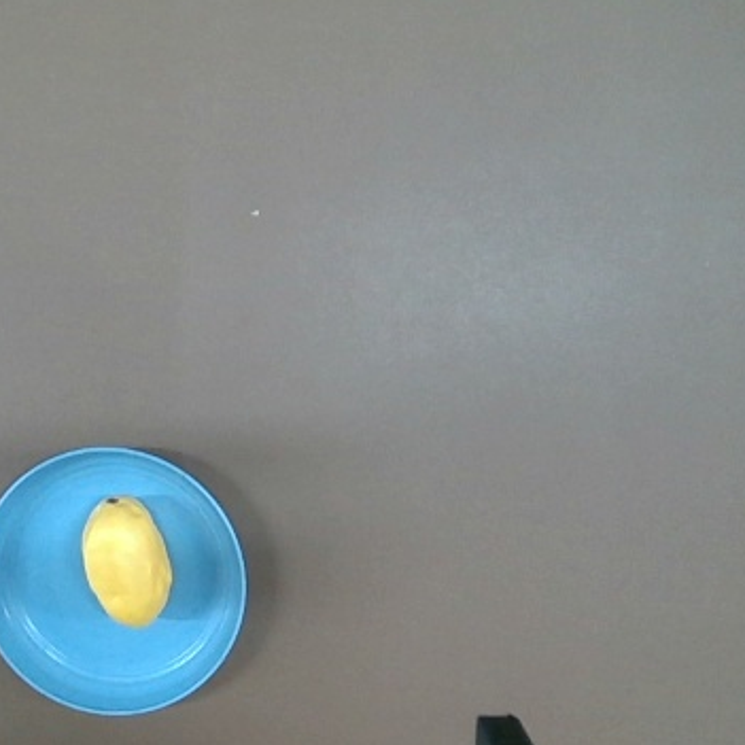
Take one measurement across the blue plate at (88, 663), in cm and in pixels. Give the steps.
True span ≈ 19.5 cm
Edges: (111, 448), (111, 714)
Span in pixels = 714 − 448 = 266 px
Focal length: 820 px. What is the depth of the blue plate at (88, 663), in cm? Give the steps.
Depth = focal length × true span ÷ span in pixels = 820 × 19.5 ÷ 266 = 60.1 cm
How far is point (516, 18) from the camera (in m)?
0.553
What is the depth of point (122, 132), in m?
0.579
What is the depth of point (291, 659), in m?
0.609
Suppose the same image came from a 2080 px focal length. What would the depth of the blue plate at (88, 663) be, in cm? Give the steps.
Depth = focal length × true span ÷ span in pixels = 2080 × 19.5 ÷ 266 = 152.5 cm
